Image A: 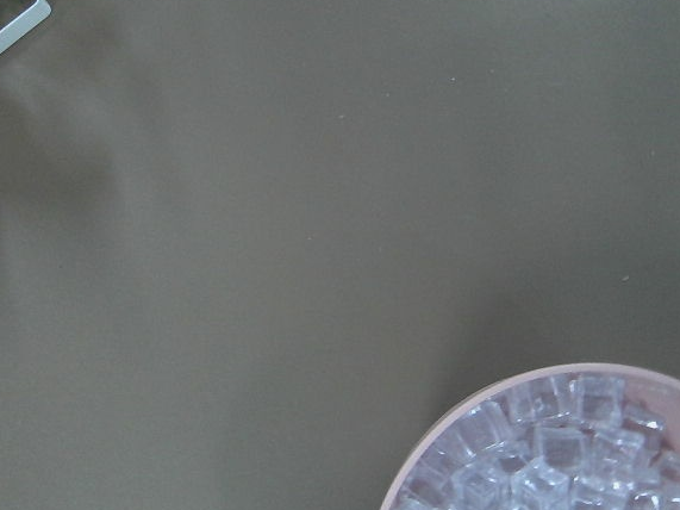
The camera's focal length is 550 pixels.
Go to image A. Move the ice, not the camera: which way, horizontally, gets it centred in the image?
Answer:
left
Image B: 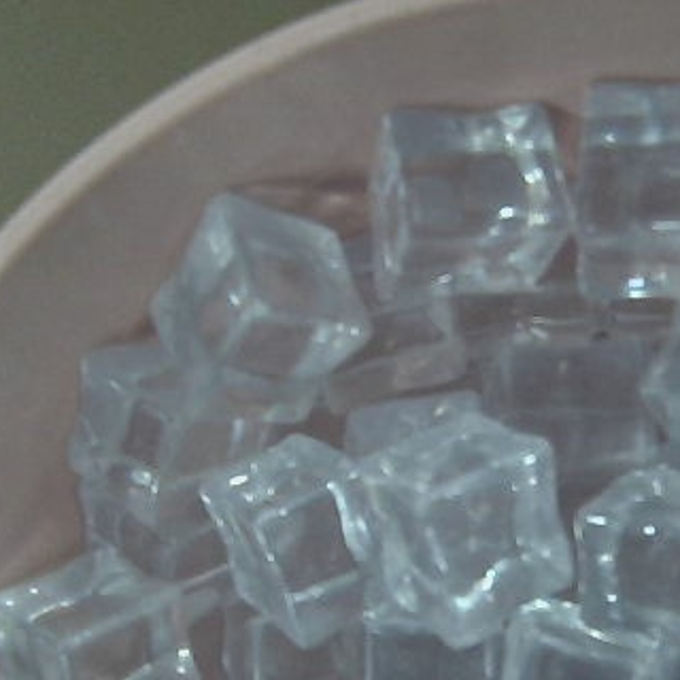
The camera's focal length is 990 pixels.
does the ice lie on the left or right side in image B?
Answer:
right
